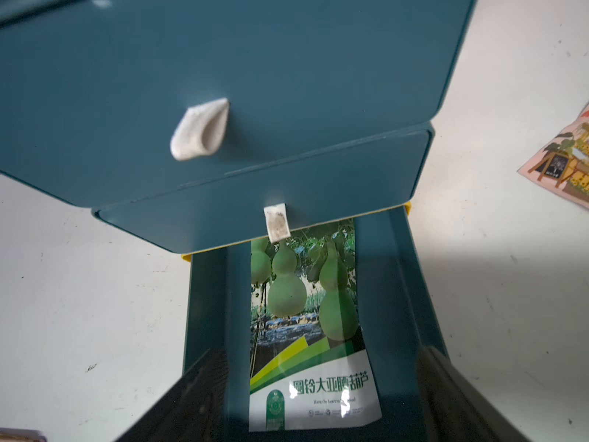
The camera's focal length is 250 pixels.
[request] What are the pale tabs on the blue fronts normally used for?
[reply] They are used to pull the drawers open.
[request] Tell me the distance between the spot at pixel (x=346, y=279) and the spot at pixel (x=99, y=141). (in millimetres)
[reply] roughly 201 mm
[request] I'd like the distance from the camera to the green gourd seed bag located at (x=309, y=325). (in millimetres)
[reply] roughly 230 mm
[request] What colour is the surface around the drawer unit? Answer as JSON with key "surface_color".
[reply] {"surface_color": "white"}
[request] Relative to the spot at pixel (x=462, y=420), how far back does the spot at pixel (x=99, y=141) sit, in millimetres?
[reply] roughly 37 mm
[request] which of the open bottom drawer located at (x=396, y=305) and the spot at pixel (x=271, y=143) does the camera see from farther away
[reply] the open bottom drawer located at (x=396, y=305)
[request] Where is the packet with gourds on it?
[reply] in the open blue drawer
